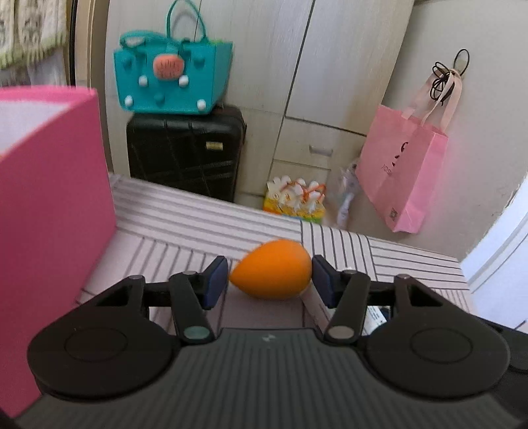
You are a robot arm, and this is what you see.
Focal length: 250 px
Mirror this picture across its horizontal midline: is the pink box near [57, 215] now right or left of centre? Return JSON.
Answer:
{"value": "left"}
Once the photo is flipped top to bottom, which side of the frame holds the pink box near [57, 215], right or left? Return JSON.
Answer:
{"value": "left"}
